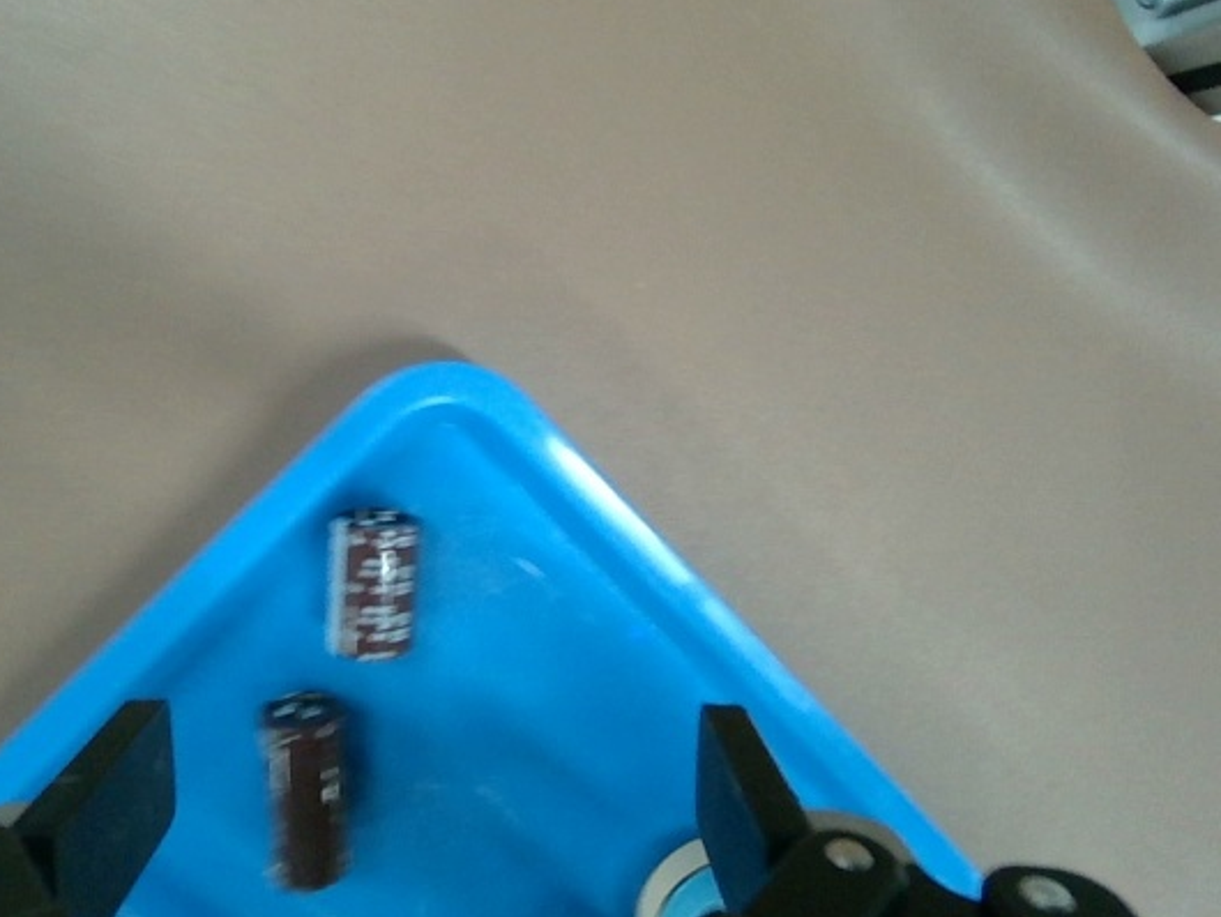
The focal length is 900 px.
**real length of the dark-brown cylindrical electrolytic capacitor at <302, 726> (centimetres)? Roughly is fine.**
approximately 6 cm

**How far away does the dark-brown cylindrical electrolytic capacitor at <302, 726> sit from the point where this was shot (centimetres)? Roughly is fine.**
approximately 30 cm

